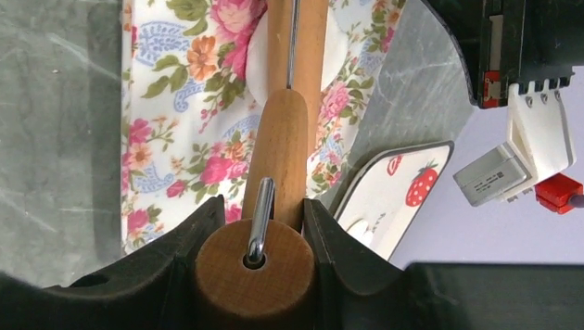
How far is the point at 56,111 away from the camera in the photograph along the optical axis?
17.9cm

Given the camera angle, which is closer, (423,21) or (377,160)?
(423,21)

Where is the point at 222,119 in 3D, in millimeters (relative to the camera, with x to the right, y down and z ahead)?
(-44, -29, 252)

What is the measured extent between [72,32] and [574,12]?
23.1 cm

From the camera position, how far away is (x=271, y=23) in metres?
0.209

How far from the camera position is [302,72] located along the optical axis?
0.214 metres

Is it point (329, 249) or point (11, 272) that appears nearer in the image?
point (329, 249)

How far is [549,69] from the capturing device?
0.753ft

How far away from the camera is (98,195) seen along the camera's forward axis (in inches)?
8.70

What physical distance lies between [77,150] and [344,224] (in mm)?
354

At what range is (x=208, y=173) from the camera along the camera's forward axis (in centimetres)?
27.1

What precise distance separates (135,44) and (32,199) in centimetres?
9.3

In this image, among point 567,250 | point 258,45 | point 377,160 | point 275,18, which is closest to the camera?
point 275,18

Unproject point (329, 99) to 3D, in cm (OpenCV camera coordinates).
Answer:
(3.0, -5.2, 32.0)

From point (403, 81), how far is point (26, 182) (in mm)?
337

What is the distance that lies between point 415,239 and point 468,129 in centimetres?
21.0

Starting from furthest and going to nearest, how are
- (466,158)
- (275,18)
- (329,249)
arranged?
1. (466,158)
2. (275,18)
3. (329,249)

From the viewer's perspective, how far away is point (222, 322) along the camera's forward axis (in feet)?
0.298

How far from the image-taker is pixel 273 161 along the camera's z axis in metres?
0.158

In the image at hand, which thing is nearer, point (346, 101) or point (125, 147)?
point (125, 147)

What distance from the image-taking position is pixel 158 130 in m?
0.222

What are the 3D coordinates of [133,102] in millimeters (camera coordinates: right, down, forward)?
(-81, -32, 201)

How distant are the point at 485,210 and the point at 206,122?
0.533 metres
